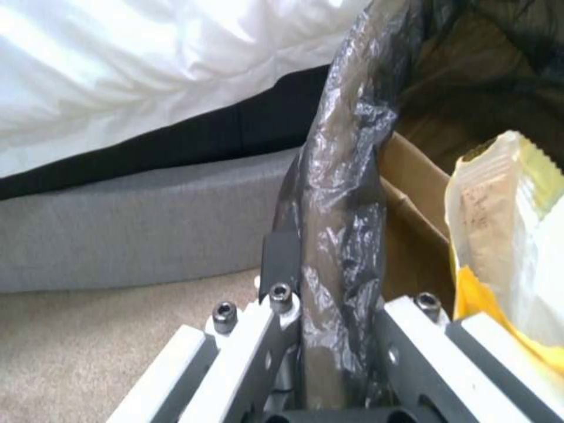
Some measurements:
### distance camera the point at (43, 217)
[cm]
About 42.3 cm.

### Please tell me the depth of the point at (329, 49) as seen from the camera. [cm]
About 39.2 cm.

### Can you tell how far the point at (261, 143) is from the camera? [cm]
About 48.2 cm.

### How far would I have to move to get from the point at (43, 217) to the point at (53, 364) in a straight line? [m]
About 0.160 m.

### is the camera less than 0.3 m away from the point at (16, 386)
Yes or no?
No.

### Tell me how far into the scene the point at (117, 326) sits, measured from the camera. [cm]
About 47.1 cm.

